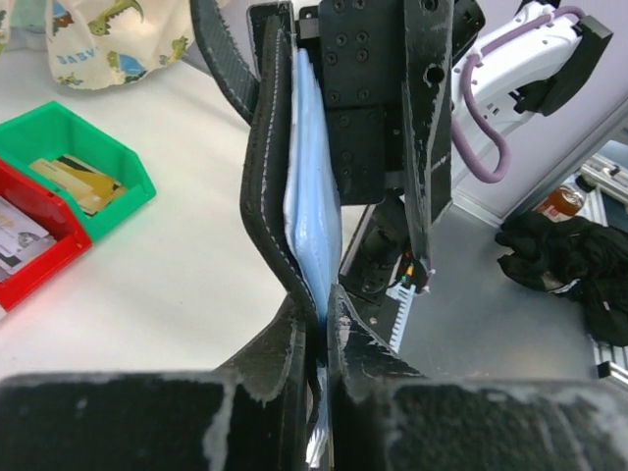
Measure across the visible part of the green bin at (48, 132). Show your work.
Physical size ≈ 18.2 cm
Edge pixels: (20, 117), (132, 212)
Size in the image = √((132 − 20)² + (212 − 117)²) = 147 px
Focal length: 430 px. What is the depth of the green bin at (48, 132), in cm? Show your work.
Distance from the camera = focal length × physical size / size in the image = 430 × 18.2 / 147 = 53.2 cm
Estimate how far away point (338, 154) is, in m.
0.22
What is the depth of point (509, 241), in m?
0.85
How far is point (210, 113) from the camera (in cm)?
80.1
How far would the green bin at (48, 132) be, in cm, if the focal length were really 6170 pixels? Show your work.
Distance from the camera = focal length × physical size / size in the image = 6170 × 18.2 / 147 = 763.9 cm
